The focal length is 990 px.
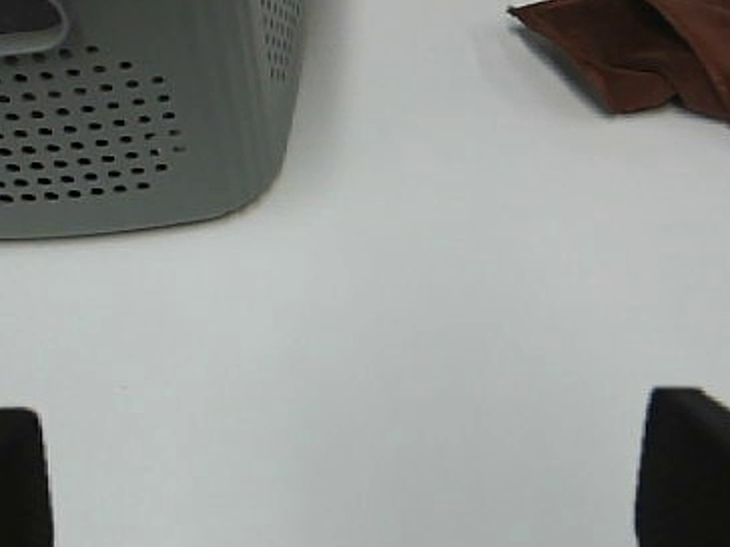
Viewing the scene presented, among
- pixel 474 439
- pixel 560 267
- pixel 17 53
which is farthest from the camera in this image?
pixel 560 267

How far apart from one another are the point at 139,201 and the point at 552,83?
0.225 m

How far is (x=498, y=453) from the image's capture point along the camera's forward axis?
1.299 feet

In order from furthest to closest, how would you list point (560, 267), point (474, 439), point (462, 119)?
point (462, 119) → point (560, 267) → point (474, 439)

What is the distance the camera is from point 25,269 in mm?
468

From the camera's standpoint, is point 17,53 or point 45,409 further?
point 45,409

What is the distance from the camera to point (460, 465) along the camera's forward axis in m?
0.394

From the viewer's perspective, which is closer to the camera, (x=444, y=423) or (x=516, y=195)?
(x=444, y=423)

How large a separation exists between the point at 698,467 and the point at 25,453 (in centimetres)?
7.3

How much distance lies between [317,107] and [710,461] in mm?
436

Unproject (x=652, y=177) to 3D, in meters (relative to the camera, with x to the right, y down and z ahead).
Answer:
(0.137, -0.046, 0.476)

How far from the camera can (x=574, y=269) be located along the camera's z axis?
0.447 metres

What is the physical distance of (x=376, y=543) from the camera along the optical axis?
14.87 inches

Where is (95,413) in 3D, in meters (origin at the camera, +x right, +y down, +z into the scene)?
(-0.114, 0.059, 0.419)

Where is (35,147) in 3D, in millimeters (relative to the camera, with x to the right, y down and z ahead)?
(-140, -54, 416)

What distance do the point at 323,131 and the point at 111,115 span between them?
13.6 centimetres

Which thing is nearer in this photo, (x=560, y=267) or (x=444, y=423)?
(x=444, y=423)

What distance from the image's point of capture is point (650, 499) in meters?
0.120

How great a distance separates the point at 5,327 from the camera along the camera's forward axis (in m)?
0.448

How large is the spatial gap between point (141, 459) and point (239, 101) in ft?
0.508

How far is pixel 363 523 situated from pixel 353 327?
0.089 meters

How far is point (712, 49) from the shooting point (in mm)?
490

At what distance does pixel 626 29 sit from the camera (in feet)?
1.688
